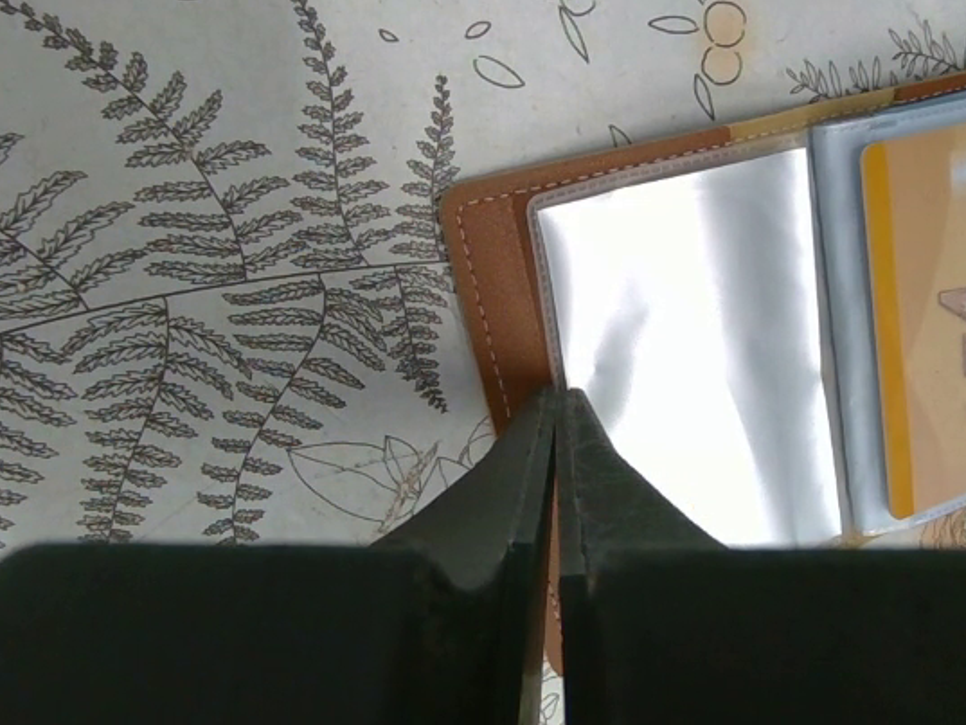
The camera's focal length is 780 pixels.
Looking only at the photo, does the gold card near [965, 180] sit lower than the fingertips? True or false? false
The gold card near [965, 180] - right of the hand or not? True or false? true
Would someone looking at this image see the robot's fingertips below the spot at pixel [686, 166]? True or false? true
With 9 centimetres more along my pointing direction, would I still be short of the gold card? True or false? false
